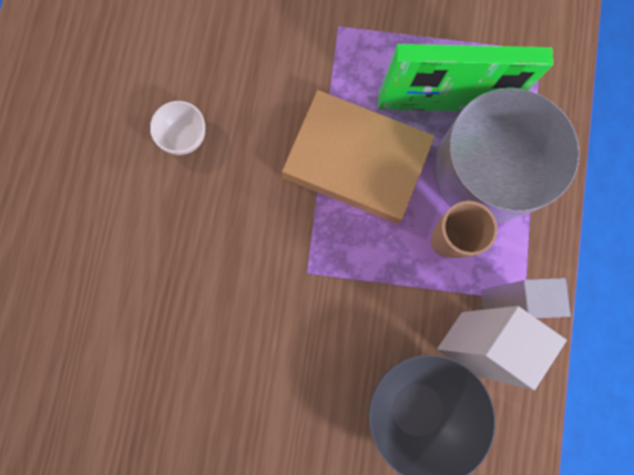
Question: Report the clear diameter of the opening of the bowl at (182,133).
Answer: 0.084 m

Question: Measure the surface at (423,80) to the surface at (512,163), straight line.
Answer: 0.221 m

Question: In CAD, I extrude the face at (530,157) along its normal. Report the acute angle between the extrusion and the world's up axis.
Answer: 0°

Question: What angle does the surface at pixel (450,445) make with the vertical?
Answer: 43°

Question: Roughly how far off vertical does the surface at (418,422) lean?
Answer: 90°

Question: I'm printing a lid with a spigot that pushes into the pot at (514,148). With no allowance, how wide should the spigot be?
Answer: 0.191 m

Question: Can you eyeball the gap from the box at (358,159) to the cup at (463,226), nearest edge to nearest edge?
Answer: 0.052 m

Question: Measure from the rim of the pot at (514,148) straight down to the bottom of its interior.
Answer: 0.095 m

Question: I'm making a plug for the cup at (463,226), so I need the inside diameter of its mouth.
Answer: 0.071 m

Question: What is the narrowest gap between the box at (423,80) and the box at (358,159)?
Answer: 0.024 m

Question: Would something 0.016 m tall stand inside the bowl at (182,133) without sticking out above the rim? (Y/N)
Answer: Y

